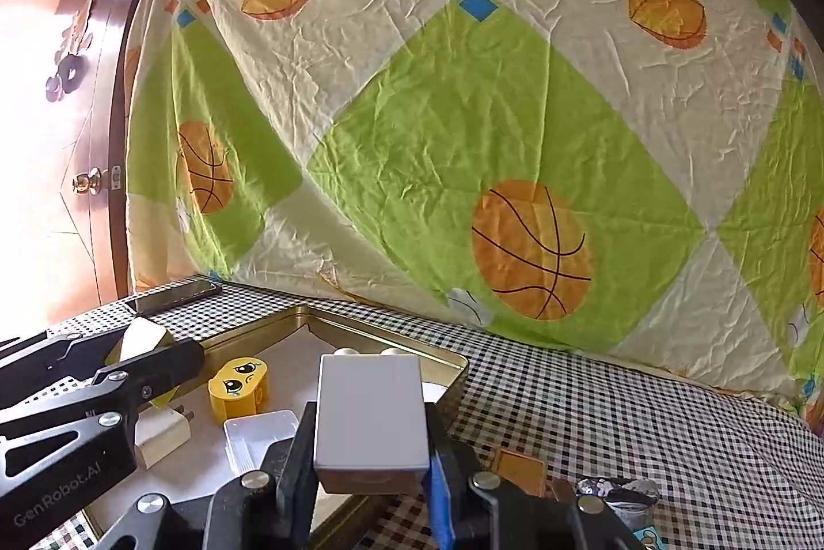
In the camera image, which way should you move to go from the crumpled foil wrapper toward the white plug adapter, left or right?
left
To line the white brick at <371, 414> up horizontally with the white plug adapter in the image, which way should it slide, right or left?
left
If you reflected this image in a mirror held along its side edge, would the reflection show the crumpled foil wrapper to the right or left of the white brick at <371, 414>?
left
Towing the white plug adapter and the white brick at <371, 414> away from the lens together, is the white brick at <371, 414> the trailing one?
yes
Does the white brick at <371, 414> fail to be farther from the lens than the white plug adapter?
yes
